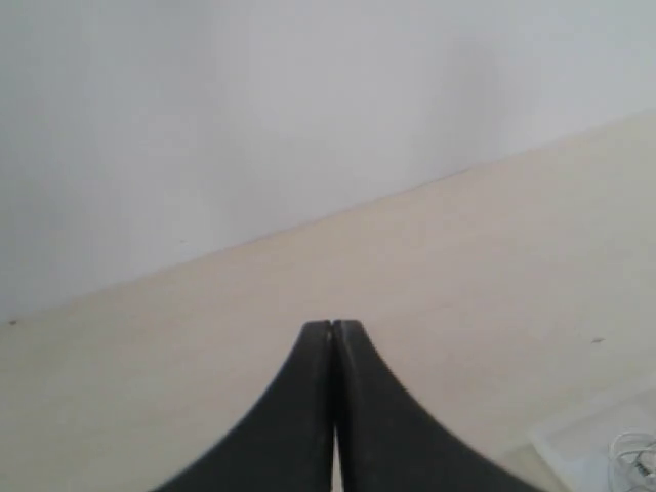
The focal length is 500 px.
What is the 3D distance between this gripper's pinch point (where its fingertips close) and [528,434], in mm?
306

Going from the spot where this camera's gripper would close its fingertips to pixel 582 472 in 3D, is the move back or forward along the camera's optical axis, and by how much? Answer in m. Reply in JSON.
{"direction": "forward", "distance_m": 0.211}

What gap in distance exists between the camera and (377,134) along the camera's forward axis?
72.6cm

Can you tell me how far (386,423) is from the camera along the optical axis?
0.07 metres

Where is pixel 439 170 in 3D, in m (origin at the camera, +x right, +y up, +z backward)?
(0.175, 0.082, -0.783)

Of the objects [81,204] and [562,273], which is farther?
[81,204]

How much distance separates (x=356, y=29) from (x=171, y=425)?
1.670ft

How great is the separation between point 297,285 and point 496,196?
308 mm

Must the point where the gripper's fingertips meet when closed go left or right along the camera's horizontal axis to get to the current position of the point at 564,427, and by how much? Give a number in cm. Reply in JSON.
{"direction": "right", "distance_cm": 16.7}

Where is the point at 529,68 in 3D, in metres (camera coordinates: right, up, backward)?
(0.303, 0.231, -0.758)

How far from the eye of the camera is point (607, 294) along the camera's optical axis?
0.48m

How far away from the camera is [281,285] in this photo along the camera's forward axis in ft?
1.99

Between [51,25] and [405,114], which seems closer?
[51,25]

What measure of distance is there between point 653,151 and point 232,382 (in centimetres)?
65.4

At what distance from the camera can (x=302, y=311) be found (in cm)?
55.2

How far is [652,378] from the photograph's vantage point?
0.38 meters

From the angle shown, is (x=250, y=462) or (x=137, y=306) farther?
(x=137, y=306)

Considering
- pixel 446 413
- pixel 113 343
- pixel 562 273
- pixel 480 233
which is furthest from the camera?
pixel 480 233

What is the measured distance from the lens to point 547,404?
382mm

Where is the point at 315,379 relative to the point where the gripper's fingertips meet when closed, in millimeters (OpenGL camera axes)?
(-4, 5, 32)

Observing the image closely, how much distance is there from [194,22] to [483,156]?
469 millimetres

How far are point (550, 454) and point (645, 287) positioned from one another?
0.22 meters

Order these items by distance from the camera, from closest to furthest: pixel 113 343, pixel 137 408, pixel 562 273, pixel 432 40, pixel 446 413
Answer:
pixel 446 413, pixel 137 408, pixel 562 273, pixel 113 343, pixel 432 40

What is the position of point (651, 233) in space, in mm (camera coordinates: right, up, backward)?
(351, -11, -550)

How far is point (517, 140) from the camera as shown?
805 millimetres

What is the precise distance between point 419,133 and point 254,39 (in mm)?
275

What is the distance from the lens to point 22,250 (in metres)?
0.64
